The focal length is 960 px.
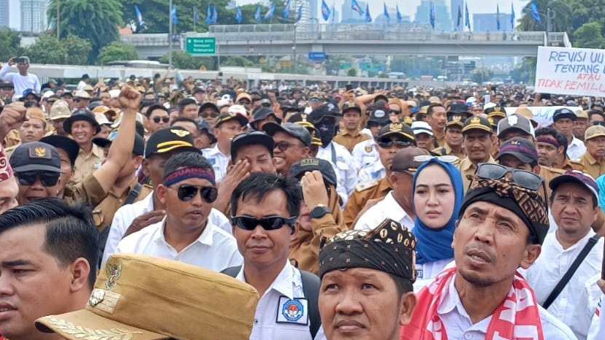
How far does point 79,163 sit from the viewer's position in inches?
359

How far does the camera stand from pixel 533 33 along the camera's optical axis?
7714 cm

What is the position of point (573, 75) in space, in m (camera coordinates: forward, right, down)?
(18.86, 5.40, -1.88)

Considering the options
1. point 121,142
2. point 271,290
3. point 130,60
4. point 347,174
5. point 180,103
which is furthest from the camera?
point 130,60

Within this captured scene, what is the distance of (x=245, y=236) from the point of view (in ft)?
14.6

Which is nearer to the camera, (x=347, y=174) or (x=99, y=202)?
(x=99, y=202)

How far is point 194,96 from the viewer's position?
23.8 metres

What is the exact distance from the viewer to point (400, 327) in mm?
3654

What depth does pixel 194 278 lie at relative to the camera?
2.66 metres

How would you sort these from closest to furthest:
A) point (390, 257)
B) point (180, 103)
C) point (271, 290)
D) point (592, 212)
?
1. point (390, 257)
2. point (271, 290)
3. point (592, 212)
4. point (180, 103)

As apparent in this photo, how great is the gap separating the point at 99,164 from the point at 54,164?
3225mm

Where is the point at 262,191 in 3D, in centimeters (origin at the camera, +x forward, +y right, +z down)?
(458, -19, 10)

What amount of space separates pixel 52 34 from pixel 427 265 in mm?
75740

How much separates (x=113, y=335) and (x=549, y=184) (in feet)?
12.6

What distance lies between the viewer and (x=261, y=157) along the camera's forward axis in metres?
7.09

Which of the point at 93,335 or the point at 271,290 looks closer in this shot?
the point at 93,335

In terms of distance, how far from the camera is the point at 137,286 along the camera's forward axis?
2.60 m

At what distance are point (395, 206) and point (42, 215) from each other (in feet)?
10.00

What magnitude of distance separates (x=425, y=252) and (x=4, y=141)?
3.86 metres

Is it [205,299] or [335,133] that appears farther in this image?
[335,133]

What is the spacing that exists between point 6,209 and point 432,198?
2257 millimetres

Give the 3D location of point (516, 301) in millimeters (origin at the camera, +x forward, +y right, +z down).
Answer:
(3841, 855, 524)

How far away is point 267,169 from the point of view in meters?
7.08
